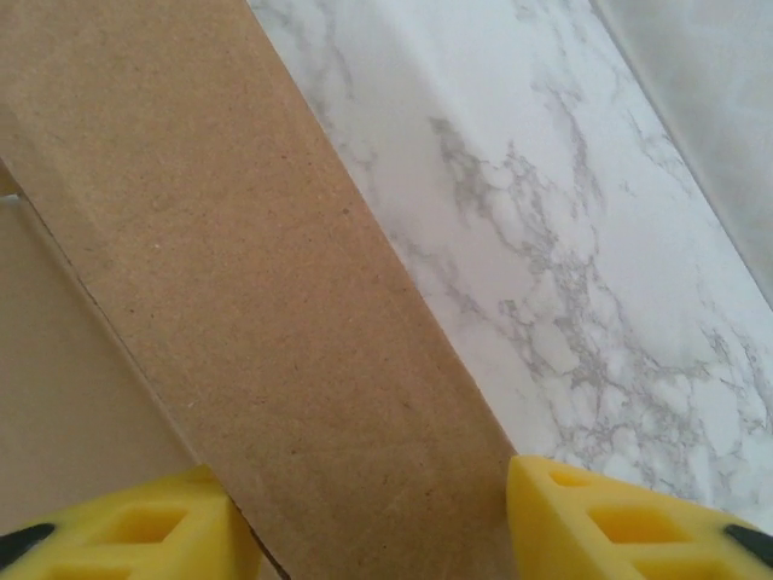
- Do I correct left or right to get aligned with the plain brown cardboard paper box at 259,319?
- Left, judging by the image.
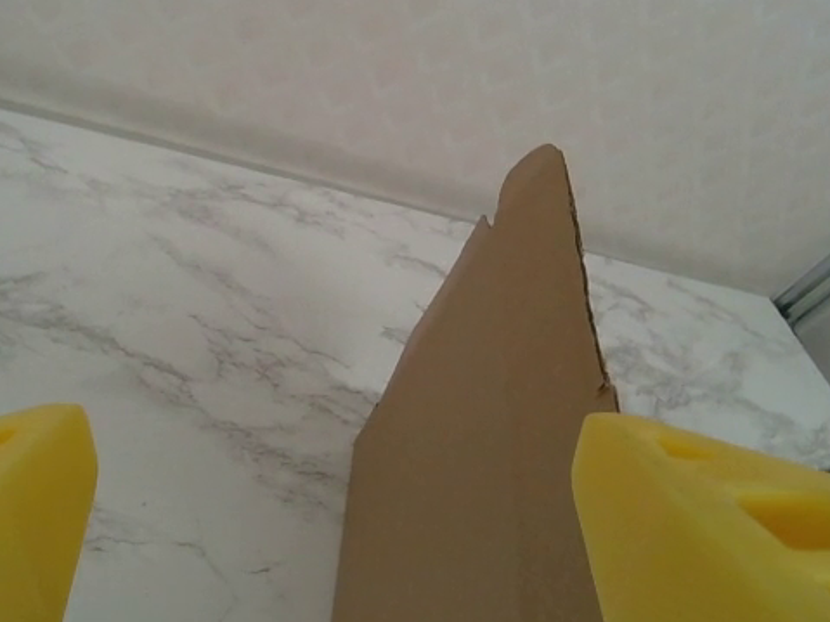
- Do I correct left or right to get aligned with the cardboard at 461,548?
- Right, judging by the image.
